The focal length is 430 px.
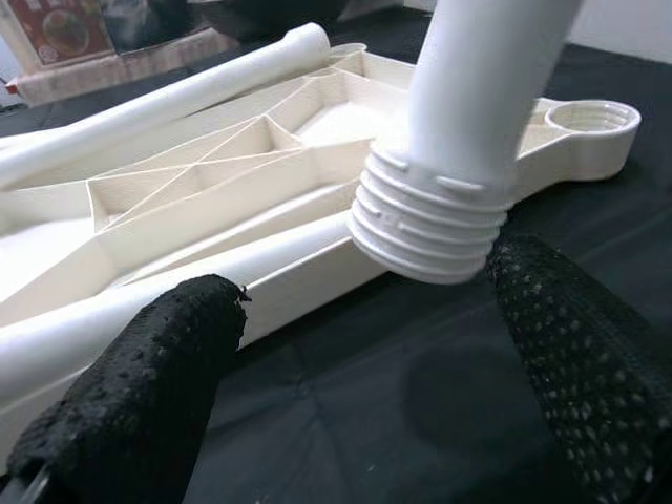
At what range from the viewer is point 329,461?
150 millimetres

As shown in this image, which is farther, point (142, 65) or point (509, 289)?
point (142, 65)

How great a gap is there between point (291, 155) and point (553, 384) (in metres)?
0.22

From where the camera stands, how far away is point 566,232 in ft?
0.70

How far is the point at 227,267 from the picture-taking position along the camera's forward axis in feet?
0.56

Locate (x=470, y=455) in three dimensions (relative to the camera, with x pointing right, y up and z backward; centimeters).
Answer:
(4.4, -6.9, -14.2)

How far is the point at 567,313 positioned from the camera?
0.07 metres

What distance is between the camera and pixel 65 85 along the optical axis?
35.70 inches

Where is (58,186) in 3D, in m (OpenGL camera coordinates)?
(-0.203, 0.046, -0.306)

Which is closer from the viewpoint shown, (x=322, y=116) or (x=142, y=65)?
(x=322, y=116)

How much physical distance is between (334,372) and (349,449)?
0.03 meters

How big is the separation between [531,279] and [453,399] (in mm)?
94

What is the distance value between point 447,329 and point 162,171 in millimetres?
225

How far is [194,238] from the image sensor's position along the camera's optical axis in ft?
0.82

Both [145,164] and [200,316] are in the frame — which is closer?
[200,316]

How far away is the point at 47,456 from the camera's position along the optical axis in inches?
2.08

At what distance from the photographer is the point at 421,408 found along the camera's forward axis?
158 millimetres
